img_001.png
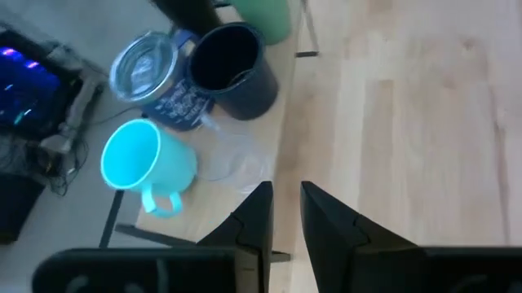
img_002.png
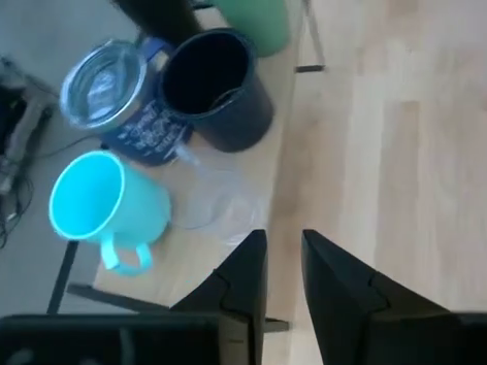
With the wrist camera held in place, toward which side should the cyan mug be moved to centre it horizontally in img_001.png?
Right.

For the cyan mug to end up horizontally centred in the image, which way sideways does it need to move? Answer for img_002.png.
Right.

